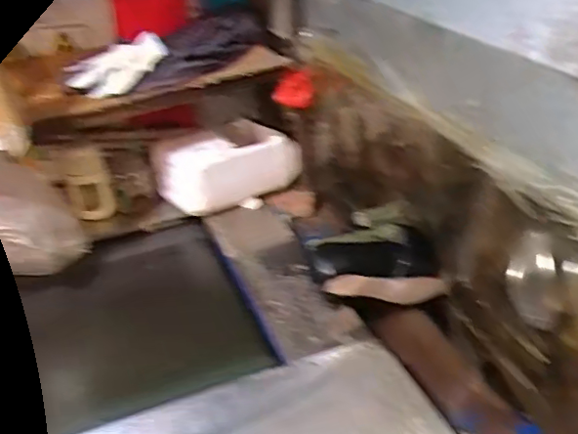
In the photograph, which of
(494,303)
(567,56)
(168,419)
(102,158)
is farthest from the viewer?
(102,158)

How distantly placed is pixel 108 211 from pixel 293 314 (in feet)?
1.613

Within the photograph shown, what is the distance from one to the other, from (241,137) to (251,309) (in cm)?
46.1

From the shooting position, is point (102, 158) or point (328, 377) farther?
point (102, 158)

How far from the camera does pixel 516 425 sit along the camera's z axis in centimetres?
80.0

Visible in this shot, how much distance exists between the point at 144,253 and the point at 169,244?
1.93 inches

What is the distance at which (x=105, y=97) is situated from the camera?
99.1 cm

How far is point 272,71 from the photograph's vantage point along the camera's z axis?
3.421 feet

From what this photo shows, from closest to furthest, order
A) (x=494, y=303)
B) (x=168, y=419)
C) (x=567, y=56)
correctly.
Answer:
(x=567, y=56) < (x=168, y=419) < (x=494, y=303)

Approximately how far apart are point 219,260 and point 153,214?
0.573 ft

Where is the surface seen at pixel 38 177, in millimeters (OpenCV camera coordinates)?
(-404, -64, 962)

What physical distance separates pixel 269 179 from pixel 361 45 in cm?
38.1

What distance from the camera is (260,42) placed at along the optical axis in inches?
44.59

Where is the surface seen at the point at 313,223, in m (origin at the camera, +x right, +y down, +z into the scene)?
(0.053, 0.014, 1.272)

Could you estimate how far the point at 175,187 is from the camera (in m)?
1.200

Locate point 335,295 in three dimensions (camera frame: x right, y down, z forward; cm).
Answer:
(7.3, 12.3, 93.5)

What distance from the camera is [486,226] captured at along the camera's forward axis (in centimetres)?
95.9

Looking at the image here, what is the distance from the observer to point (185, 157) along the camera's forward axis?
1138 mm

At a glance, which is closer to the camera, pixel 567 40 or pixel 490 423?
pixel 567 40

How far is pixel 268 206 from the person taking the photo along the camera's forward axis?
4.071 feet

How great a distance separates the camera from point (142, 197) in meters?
1.209

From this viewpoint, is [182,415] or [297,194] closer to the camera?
[182,415]

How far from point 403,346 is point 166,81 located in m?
0.581
